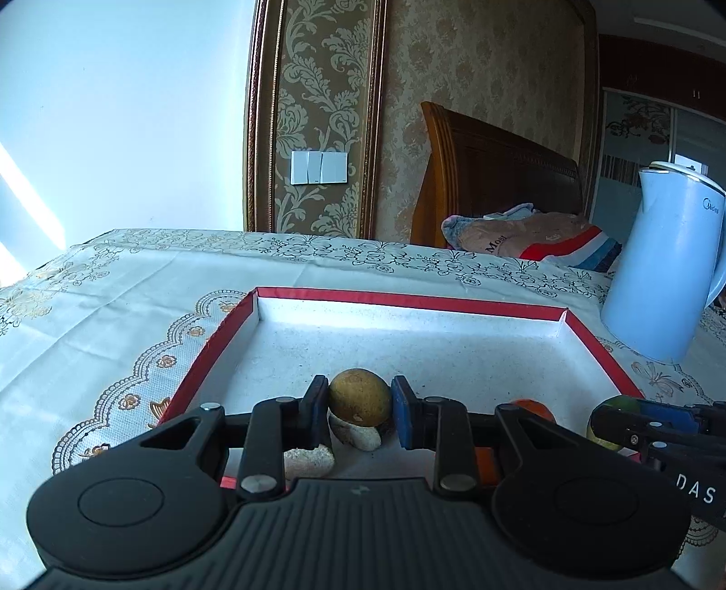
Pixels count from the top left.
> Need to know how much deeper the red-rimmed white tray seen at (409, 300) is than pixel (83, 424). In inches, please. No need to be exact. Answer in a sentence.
Depth difference is 5 inches.
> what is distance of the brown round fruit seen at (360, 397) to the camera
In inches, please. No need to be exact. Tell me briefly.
Approximately 5 inches.
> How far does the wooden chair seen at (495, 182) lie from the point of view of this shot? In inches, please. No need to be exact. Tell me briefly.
50 inches from the camera.
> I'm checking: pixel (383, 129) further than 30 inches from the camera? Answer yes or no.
yes
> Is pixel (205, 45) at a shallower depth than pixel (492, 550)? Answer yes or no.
no
